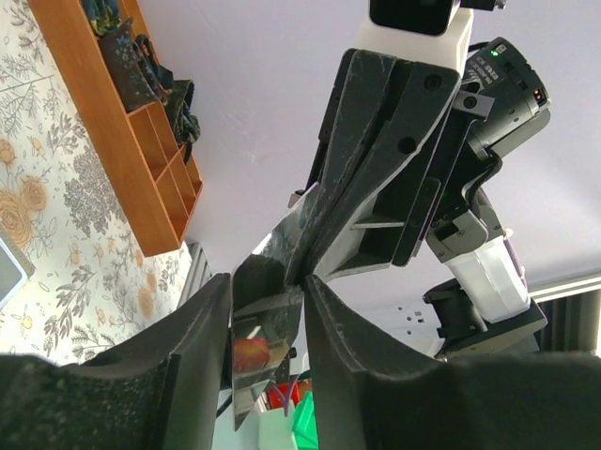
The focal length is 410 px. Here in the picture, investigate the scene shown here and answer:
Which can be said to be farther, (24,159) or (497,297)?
(497,297)

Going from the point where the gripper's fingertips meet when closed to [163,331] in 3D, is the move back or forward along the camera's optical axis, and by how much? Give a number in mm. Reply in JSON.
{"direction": "back", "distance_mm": 62}

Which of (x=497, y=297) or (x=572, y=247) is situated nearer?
(x=497, y=297)

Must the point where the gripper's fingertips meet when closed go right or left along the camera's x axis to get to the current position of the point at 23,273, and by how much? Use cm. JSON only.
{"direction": "left", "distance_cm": 17.4}

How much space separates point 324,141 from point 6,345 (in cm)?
24.3

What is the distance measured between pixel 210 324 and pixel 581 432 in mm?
74

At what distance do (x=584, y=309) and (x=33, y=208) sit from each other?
324.9cm

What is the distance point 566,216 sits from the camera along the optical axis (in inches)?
30.71

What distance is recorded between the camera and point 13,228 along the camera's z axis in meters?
0.285

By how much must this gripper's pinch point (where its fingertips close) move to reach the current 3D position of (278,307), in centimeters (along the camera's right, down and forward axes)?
(0.4, 1.1, 0.7)

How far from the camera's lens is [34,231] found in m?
0.306

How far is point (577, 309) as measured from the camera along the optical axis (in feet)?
9.158

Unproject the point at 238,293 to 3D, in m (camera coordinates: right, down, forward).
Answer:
(-0.024, 0.026, 0.153)

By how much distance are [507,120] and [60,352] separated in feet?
1.191

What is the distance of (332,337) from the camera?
0.087 meters

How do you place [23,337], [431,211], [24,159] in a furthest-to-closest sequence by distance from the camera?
[24,159] > [23,337] > [431,211]

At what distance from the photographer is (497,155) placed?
11.72 inches

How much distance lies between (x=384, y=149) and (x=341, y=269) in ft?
0.189

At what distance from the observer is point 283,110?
0.703 metres

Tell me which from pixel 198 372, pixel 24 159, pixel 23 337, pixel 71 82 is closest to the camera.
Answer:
pixel 198 372

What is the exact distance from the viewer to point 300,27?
0.652 metres

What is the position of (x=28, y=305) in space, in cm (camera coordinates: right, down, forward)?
(-19.9, 5.9, 27.9)

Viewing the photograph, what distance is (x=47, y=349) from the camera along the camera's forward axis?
0.286m

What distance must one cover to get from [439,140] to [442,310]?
356 millimetres

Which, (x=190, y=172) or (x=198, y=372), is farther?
(x=190, y=172)

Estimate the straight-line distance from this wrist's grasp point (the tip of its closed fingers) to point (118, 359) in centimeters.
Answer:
8.1

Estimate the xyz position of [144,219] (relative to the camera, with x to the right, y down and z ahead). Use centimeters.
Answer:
(-19.5, -0.6, 48.8)
